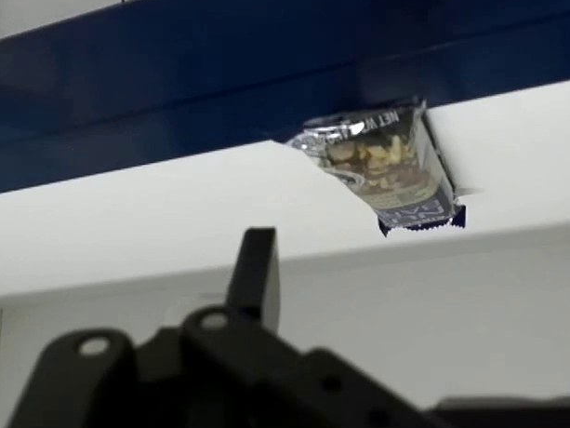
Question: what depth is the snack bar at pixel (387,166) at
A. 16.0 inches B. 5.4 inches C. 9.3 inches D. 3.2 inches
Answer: C.

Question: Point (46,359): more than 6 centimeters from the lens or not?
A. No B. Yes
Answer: B.

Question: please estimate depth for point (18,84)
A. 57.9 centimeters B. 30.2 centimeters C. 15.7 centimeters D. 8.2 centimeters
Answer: B.

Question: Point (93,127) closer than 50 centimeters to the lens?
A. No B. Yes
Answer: B.

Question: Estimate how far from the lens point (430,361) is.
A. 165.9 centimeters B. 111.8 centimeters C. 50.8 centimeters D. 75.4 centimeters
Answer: C.

